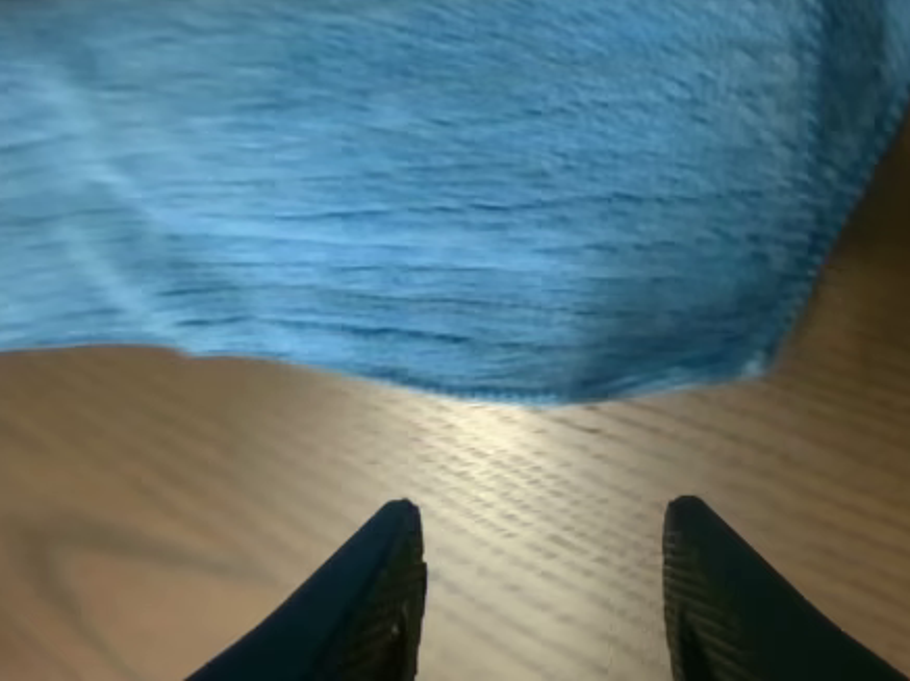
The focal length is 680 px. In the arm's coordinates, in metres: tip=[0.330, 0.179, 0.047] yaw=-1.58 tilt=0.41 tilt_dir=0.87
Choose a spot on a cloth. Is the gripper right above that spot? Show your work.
Cloth: at (461, 163)
Going straight down, the gripper lands at: (620, 418)
Error right in the picture ~ -0.031 m
Error up in the picture ~ 0.055 m
Picture right, in the arm's axes = (cos(yaw), sin(yaw)) = (cos(-1.58), sin(-1.58)) = (-0.009, -1.000)
Picture up, in the arm's axes = (-sin(yaw), cos(yaw)) = (1.000, -0.009)
Move = error right * picture right + error up * picture up = -0.031 * (-0.009, -1.000) + 0.055 * (1.000, -0.009) = (0.055, 0.031) m
Goal = tip + move = (0.330, 0.179) + (0.055, 0.031) = (0.385, 0.210) m
Distance to move = sqrt(0.055**2 + 0.031**2) = 0.063 m
Lined up (within 0.02 m)? 0.063 >= 0.02, so no
